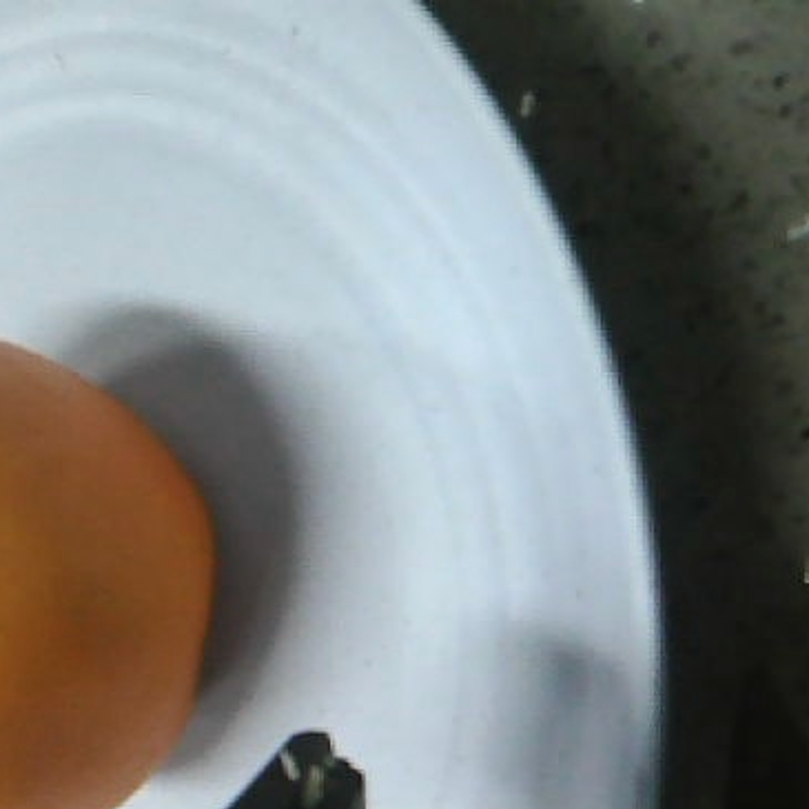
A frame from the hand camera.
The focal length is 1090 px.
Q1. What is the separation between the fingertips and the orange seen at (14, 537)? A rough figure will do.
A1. 0.07 m

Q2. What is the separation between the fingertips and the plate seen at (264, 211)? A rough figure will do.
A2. 0.10 m

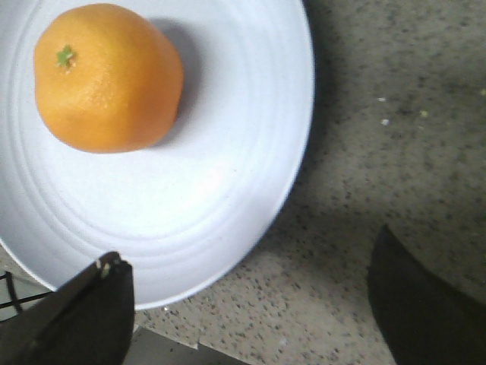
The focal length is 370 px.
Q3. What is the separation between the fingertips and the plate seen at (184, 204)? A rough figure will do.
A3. 0.10 m

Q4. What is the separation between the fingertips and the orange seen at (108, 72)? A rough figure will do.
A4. 0.11 m

